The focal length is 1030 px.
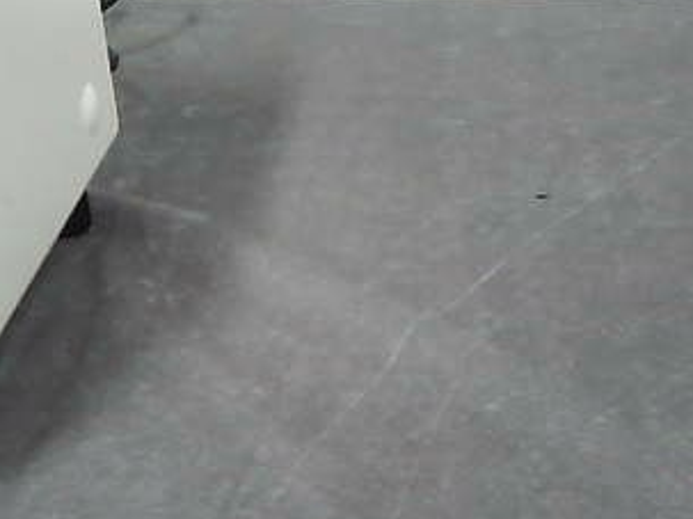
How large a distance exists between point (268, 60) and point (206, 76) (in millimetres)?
41

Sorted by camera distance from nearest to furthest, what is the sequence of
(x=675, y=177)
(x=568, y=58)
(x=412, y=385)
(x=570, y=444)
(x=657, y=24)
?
1. (x=570, y=444)
2. (x=412, y=385)
3. (x=675, y=177)
4. (x=568, y=58)
5. (x=657, y=24)

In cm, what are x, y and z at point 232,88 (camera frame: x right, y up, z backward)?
(-6.2, 9.3, -56.5)

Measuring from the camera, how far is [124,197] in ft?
1.496

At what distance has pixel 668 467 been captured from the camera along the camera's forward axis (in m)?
0.303

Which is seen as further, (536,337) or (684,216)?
(684,216)

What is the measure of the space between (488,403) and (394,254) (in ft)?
0.322

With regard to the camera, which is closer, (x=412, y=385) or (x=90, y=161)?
(x=412, y=385)

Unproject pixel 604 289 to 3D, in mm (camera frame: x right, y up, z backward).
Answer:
(96, -11, -388)

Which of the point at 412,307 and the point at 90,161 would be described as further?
the point at 90,161

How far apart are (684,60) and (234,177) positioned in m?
0.274

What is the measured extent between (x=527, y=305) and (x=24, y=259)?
17.8cm

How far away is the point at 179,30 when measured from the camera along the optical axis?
0.649 meters

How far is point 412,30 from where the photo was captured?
64.3cm

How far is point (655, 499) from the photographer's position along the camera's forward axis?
0.958 feet

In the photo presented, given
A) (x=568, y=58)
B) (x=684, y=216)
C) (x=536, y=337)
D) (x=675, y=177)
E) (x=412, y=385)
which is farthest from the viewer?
(x=568, y=58)

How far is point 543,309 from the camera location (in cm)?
37.6

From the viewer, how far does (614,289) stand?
38.7 centimetres

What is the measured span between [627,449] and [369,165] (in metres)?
0.211

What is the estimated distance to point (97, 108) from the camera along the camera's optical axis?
40.9cm

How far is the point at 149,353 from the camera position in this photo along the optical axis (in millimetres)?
355

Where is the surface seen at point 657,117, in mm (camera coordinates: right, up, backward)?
(153, 70, -522)

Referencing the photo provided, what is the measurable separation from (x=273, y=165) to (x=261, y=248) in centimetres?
7.6
